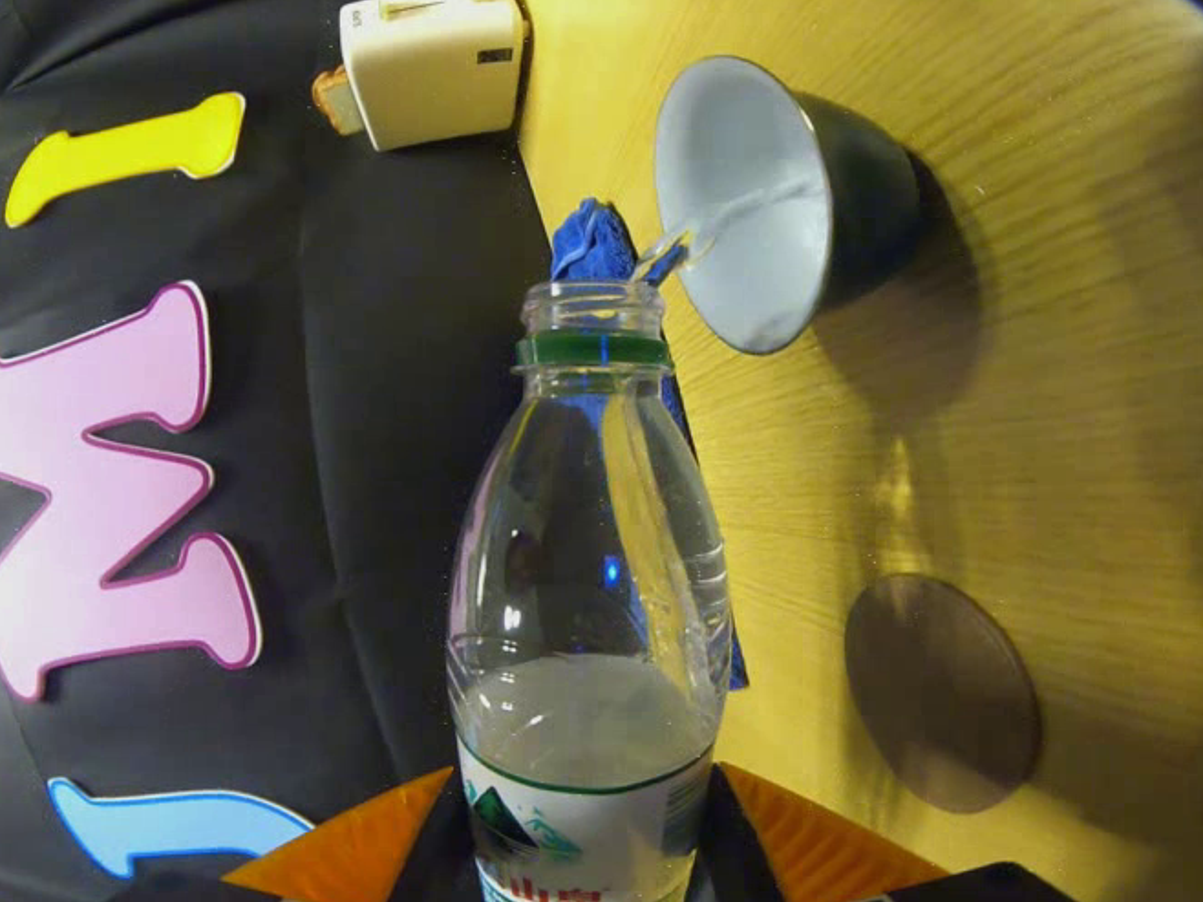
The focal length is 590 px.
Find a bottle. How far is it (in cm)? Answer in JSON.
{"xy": [585, 641], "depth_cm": 9.8}
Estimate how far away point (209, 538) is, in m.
0.430
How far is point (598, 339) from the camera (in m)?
0.102
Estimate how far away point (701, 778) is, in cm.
10.9
